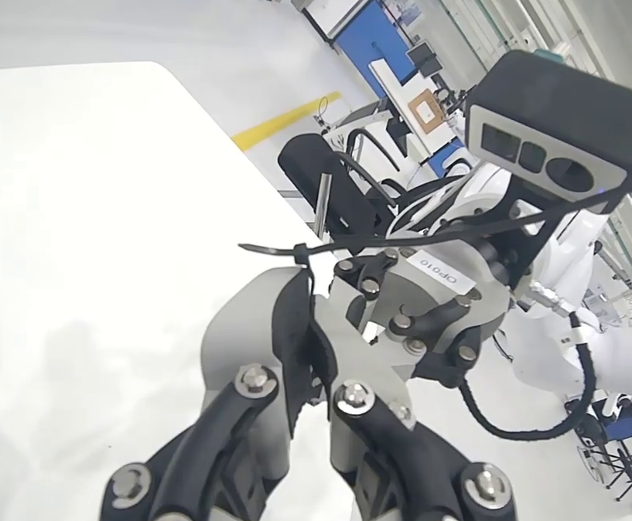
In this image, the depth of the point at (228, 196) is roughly 561 mm.
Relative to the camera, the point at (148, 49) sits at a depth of 2049 mm.
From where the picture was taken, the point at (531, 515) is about 2500 mm away.
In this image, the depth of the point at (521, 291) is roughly 222 mm.
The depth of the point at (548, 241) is 205 mm.
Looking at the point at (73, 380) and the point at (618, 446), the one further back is the point at (618, 446).
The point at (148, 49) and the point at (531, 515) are 3954 mm apart.
